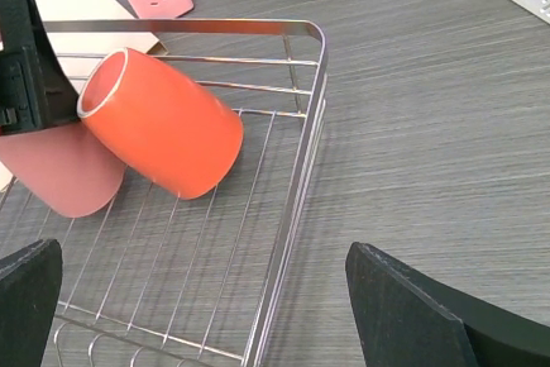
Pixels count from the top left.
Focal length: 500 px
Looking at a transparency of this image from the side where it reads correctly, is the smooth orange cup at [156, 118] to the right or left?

left

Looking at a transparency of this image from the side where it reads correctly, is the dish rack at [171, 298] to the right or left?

left

